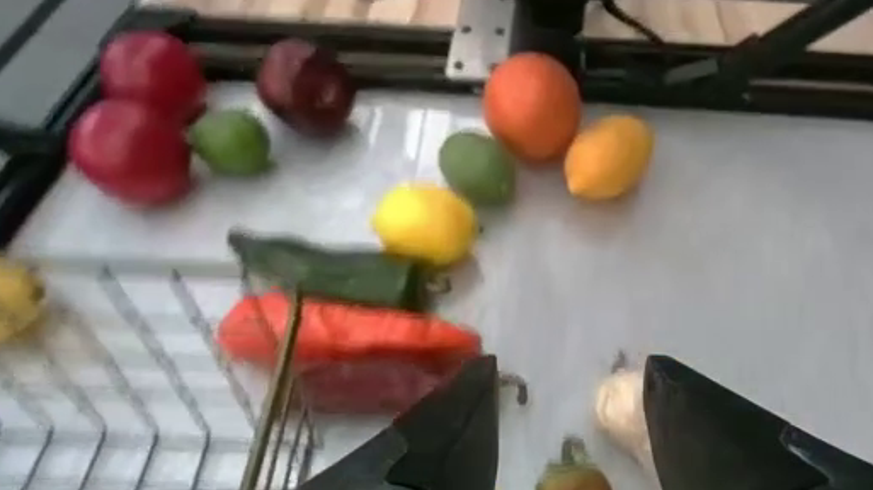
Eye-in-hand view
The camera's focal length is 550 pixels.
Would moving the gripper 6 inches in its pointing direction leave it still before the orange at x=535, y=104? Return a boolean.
True
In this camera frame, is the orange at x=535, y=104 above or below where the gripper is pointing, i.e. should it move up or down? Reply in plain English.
Up, in the image.
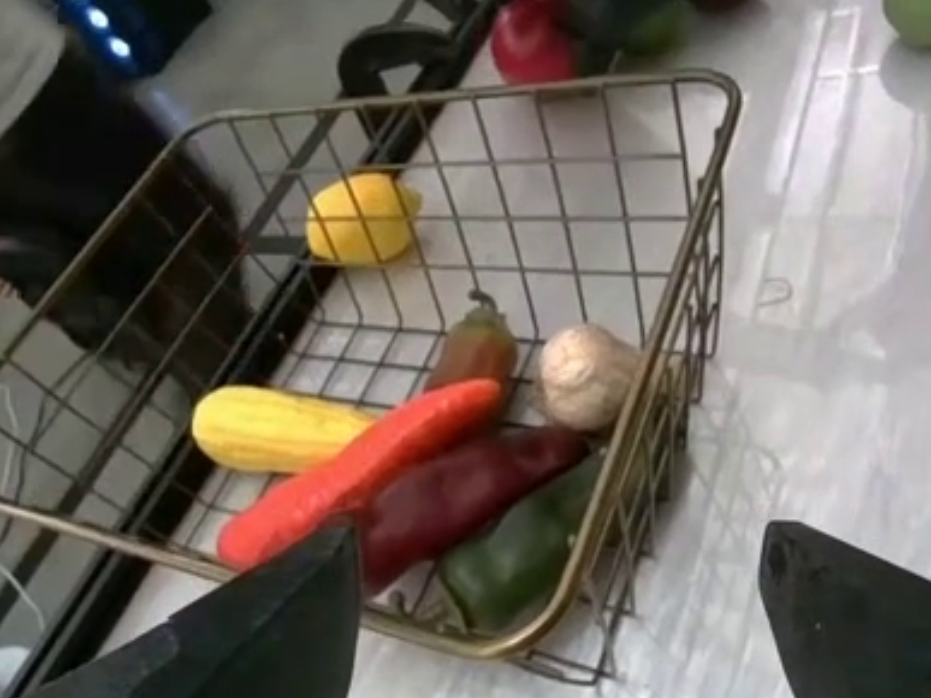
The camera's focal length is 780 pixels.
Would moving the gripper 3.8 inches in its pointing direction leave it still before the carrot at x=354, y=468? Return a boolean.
True
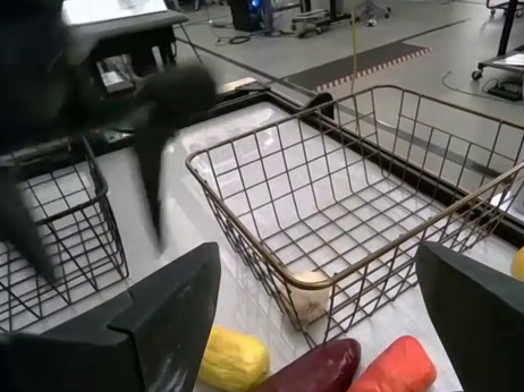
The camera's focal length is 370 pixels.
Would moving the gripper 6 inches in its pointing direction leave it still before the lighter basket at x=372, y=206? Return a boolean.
True
